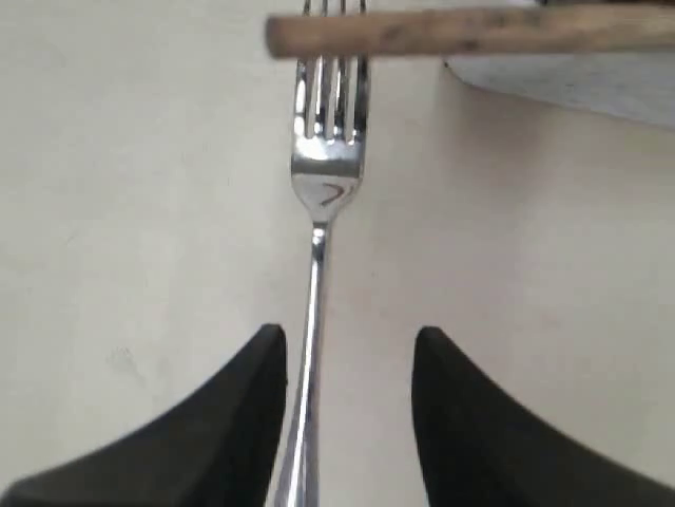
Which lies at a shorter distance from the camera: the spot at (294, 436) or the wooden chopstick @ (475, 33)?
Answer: wooden chopstick @ (475, 33)
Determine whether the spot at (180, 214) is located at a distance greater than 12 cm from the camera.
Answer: yes
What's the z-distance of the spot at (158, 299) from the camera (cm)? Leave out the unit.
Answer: 18.8
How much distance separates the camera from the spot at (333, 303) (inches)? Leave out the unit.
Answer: 7.3
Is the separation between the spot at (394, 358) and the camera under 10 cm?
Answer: no
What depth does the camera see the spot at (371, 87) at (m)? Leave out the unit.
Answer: 0.175
